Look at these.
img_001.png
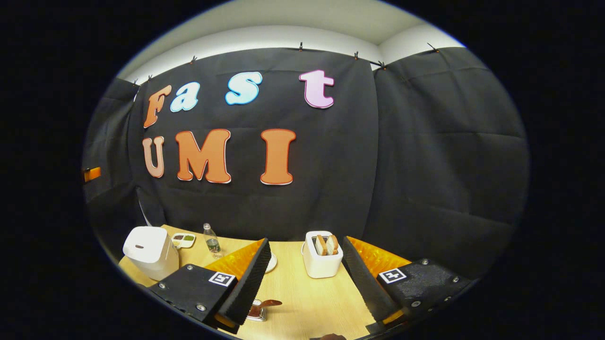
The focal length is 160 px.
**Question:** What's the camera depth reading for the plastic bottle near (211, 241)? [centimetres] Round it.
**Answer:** 51

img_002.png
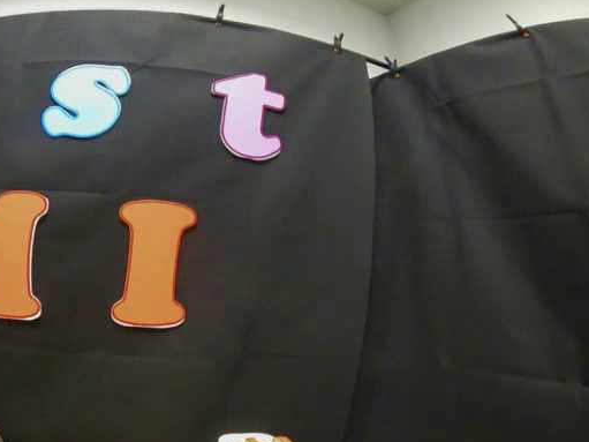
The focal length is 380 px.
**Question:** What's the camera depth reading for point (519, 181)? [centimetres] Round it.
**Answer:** 67

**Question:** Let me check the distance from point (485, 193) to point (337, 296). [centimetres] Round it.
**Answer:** 45

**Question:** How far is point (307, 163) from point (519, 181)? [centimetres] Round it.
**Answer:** 50

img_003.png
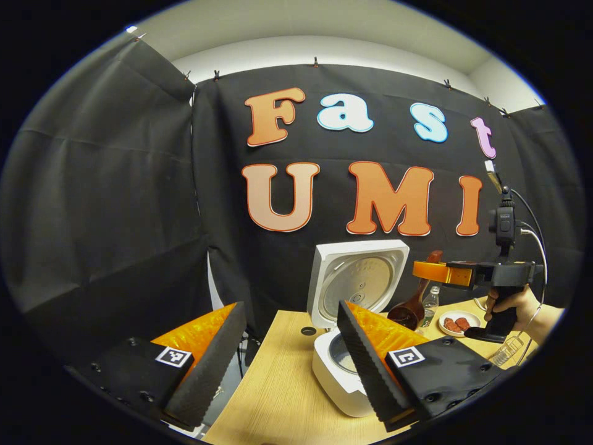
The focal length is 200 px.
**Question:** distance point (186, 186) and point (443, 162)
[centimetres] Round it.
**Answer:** 113

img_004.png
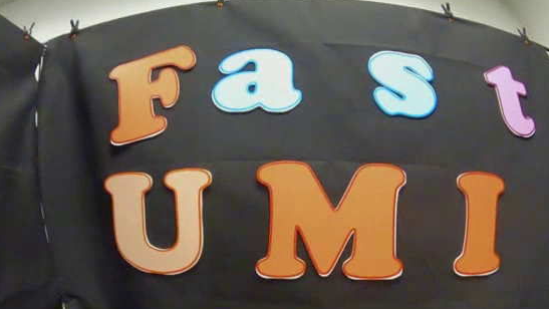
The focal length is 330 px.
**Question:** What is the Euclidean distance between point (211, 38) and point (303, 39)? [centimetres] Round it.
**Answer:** 27

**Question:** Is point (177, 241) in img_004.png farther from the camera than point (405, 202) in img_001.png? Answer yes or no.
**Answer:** Yes.

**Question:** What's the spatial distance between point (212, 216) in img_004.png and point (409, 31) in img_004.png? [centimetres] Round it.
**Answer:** 87

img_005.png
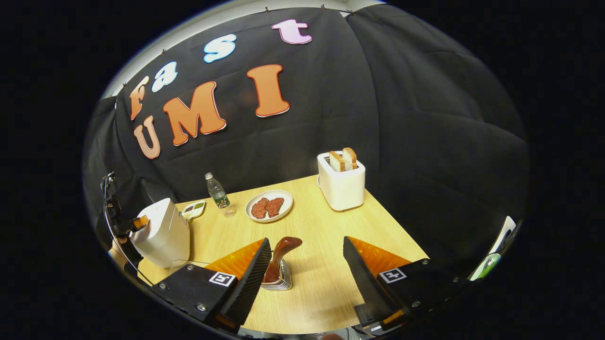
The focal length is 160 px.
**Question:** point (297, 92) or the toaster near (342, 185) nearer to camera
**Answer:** toaster near (342, 185)

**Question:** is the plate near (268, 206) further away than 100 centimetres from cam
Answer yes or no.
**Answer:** No.

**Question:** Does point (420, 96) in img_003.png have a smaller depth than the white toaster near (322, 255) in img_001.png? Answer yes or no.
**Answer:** No.

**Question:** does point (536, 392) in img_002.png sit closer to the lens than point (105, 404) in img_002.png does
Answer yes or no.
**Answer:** Yes.

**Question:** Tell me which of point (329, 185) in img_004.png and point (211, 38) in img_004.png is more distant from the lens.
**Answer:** point (211, 38) in img_004.png

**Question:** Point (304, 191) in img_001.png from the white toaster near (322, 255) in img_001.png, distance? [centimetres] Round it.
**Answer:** 38

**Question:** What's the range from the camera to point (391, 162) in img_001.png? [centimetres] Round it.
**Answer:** 66

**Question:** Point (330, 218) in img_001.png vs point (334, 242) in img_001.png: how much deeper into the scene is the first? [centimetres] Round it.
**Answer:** 33

